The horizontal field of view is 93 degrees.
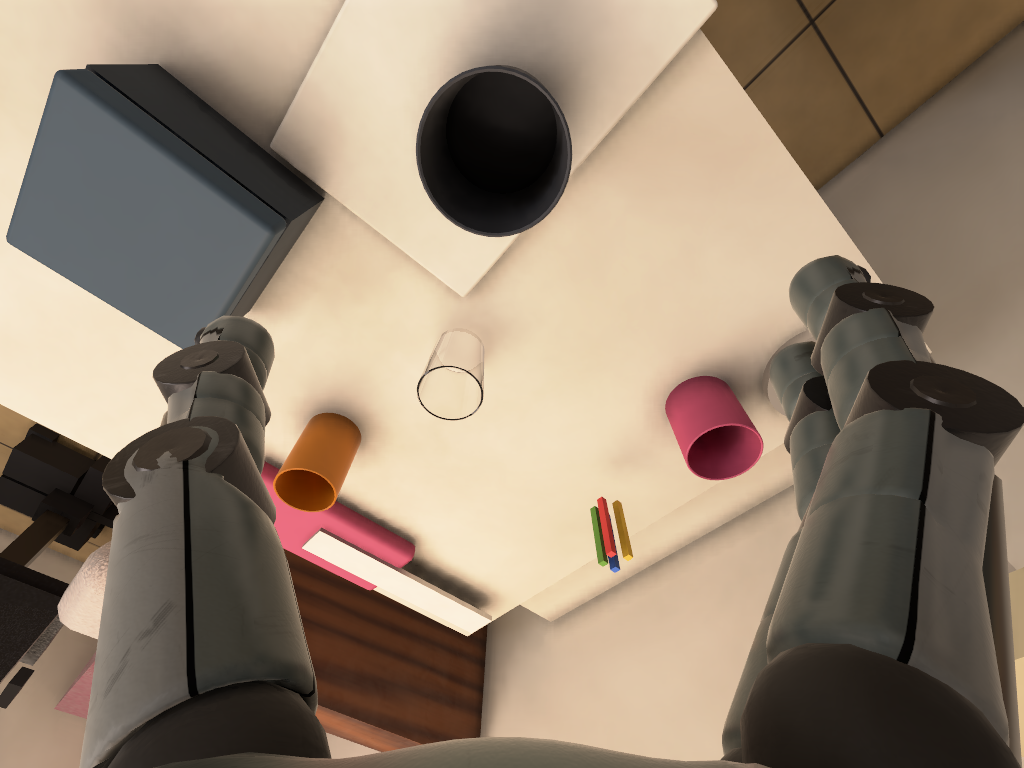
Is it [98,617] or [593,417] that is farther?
[98,617]

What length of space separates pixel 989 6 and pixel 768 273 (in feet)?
3.29

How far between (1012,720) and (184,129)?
50.0 cm

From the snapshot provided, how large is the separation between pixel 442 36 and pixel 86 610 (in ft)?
4.45

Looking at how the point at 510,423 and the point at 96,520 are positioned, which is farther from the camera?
the point at 96,520

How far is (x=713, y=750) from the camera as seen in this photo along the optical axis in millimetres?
613

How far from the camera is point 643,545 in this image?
82.8 centimetres

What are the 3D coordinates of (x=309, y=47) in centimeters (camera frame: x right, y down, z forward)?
(-16.7, -27.8, 40.0)

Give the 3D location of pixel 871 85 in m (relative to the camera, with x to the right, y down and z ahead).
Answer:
(0.750, -0.623, 1.011)

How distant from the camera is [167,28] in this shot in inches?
15.53

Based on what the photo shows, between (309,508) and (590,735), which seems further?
(590,735)

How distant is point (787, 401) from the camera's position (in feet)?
0.38

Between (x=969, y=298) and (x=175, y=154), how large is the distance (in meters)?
0.97

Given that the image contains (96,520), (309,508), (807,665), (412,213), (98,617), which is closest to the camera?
(807,665)

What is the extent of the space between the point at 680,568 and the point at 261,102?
2.750 ft

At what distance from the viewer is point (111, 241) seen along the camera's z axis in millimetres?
383

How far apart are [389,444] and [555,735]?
0.58m

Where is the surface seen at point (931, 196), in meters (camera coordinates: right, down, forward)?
(0.749, -0.335, 0.865)

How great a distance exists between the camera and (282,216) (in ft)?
1.30

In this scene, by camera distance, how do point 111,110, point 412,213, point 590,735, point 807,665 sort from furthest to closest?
point 590,735
point 412,213
point 111,110
point 807,665

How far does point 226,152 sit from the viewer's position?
396 mm

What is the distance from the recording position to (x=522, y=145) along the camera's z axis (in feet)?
1.36

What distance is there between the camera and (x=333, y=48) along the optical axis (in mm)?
387
